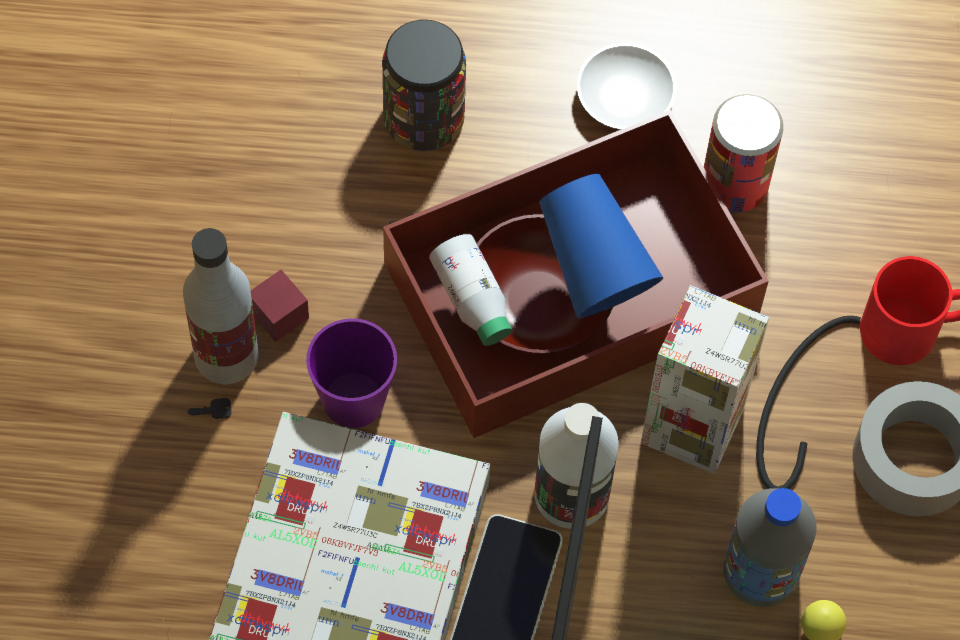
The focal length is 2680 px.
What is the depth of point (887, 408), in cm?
245.0
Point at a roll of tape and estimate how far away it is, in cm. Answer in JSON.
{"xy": [889, 477], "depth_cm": 242.1}
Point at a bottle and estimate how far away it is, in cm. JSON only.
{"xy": [472, 287], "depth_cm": 245.0}
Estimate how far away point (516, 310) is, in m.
2.530
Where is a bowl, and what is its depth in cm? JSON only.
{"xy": [626, 85], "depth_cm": 264.1}
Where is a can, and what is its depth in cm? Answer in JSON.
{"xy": [743, 150], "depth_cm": 247.8}
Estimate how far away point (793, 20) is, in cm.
268.2
